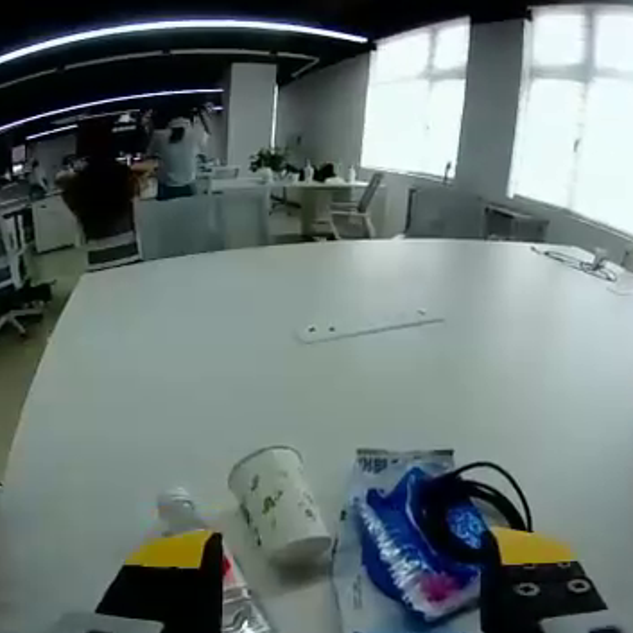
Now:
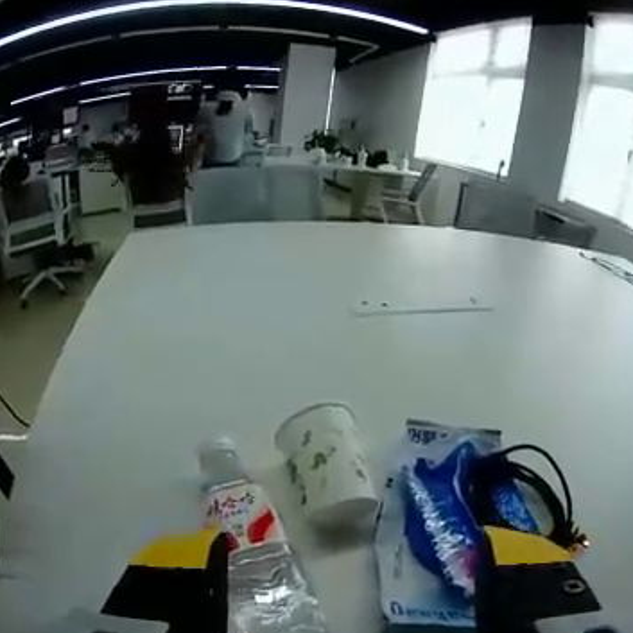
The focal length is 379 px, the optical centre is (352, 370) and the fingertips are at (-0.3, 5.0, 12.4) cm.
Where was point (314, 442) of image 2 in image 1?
[262, 486]
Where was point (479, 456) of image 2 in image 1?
[430, 479]
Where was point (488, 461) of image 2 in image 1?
[441, 483]
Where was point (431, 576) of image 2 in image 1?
[392, 603]
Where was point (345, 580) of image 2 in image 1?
[306, 615]
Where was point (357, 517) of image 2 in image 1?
[312, 554]
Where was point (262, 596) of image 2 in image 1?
out of view
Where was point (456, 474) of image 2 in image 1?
[407, 500]
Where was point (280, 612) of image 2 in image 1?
out of view
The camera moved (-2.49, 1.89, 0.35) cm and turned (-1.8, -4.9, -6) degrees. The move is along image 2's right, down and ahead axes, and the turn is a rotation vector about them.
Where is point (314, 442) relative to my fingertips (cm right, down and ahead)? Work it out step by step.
Same point in image 1: (262, 486)
Lens distortion: too large to triangulate
Depth by eye: about 27.2 cm
Right of the camera = (x - centre x) * depth / focal length = (314 - 352) * 27.2 / 379 = -2.7 cm
Down from the camera = (y - centre y) * depth / focal length = (442 - 370) * 27.2 / 379 = 5.2 cm
Offset = (right, down, depth) - fingertips = (-2.7, 5.2, 27.2) - (-0.3, 5.0, 12.4) = (-2.4, 0.2, 14.8) cm
If I closed now, would that point be between the fingertips? no
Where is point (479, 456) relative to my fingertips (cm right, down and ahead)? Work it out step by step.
Same point in image 1: (430, 479)
Lens distortion: too large to triangulate
Depth by eye: about 31.3 cm
Right of the camera: about 11.1 cm
Down from the camera: about 7.5 cm
Offset = (right, down, depth) - fingertips = (11.1, 7.5, 31.3) - (-0.3, 5.0, 12.4) = (11.4, 2.5, 18.9) cm
If I closed now, would that point be between the fingertips? no
